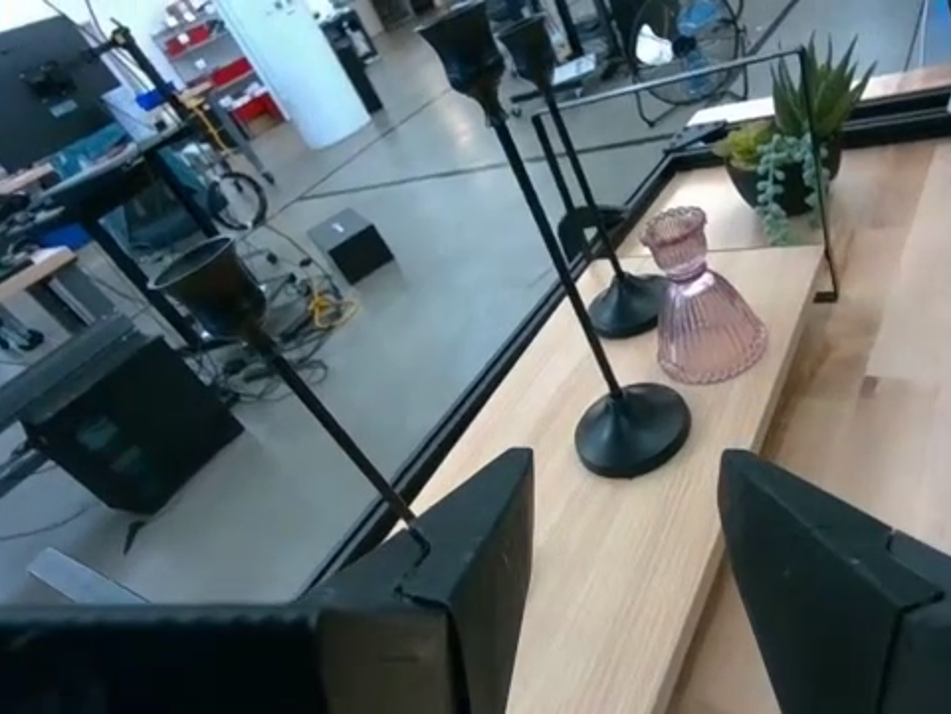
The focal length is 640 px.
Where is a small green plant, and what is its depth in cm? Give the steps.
Position in the image: (835, 82)
Endpoints: (773, 86), (862, 90)
Apparent span = √((862 - 773)² + (90 - 86)²) = 89 px
True span ≈ 7.3 cm
Distance = focal length × true span / apparent span = 640 × 7.3 / 89 = 52.5 cm
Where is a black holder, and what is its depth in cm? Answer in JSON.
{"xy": [633, 427], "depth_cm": 35.6}
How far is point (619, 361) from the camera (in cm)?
43.2
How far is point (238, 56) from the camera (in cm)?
451.3
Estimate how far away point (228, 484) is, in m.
2.270
